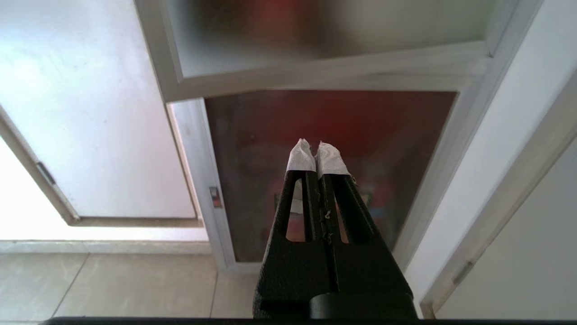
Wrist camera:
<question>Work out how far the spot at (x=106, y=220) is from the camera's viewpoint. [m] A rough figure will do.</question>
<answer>1.23 metres</answer>
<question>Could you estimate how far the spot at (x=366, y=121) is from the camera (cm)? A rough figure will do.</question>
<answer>67 centimetres</answer>
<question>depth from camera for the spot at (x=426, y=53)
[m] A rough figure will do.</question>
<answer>0.51 metres</answer>
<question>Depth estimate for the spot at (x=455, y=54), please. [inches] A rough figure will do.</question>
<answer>21 inches</answer>
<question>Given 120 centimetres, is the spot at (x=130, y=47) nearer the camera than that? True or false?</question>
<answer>true</answer>
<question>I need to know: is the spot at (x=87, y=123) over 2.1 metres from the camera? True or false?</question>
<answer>false</answer>
